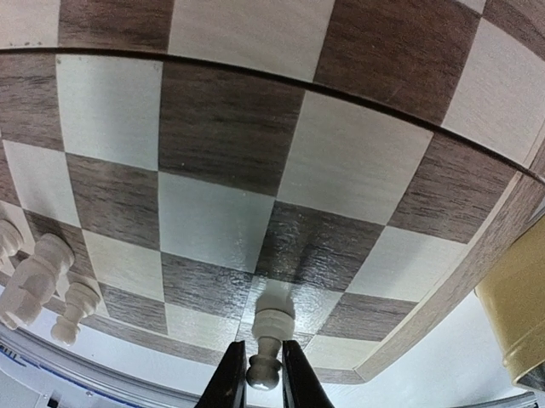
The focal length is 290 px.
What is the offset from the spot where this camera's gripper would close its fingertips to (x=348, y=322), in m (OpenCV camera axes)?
(0.032, -0.007, 0.009)

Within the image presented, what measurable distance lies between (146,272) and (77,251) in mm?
30

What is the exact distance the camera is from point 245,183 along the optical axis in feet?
0.231

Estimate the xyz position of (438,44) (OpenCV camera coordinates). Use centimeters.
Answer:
(3.5, -3.3, 4.7)

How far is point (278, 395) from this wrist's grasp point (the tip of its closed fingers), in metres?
0.179

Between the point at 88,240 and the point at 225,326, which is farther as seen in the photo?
the point at 225,326

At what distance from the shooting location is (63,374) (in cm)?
27.6

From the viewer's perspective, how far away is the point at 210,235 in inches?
3.23

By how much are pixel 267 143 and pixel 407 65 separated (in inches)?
1.37

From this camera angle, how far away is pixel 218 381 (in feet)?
0.224

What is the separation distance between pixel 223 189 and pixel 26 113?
64mm

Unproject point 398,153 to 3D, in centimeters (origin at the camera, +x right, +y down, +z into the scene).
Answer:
(3.0, -1.2, 6.2)

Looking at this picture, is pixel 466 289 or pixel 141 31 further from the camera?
pixel 466 289

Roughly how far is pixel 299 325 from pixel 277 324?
15mm

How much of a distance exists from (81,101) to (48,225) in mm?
56

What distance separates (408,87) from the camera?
5.3cm

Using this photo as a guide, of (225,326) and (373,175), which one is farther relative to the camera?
(225,326)

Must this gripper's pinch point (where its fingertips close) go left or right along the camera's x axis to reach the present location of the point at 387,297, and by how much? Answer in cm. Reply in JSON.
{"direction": "right", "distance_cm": 4.3}

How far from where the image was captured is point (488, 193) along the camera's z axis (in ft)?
0.213

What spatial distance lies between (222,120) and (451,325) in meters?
0.176

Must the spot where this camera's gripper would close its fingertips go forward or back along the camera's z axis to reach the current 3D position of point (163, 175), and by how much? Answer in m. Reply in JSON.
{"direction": "back", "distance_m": 0.022}

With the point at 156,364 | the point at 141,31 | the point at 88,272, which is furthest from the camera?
the point at 156,364

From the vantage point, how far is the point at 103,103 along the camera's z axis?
0.199ft

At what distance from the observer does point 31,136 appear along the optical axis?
67mm

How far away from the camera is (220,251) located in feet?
0.280

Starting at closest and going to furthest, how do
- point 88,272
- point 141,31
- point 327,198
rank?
point 141,31 < point 327,198 < point 88,272

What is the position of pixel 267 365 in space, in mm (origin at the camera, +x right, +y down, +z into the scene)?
(1, 53, 87)
